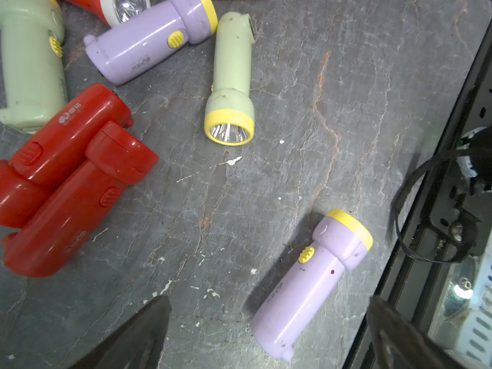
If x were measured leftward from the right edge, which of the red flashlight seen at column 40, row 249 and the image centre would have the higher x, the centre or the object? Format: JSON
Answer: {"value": "the object"}
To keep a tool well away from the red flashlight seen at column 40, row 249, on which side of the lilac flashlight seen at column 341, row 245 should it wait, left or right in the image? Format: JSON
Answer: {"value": "right"}
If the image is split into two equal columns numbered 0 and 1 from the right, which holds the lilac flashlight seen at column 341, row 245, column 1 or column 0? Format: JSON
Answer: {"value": "column 0"}
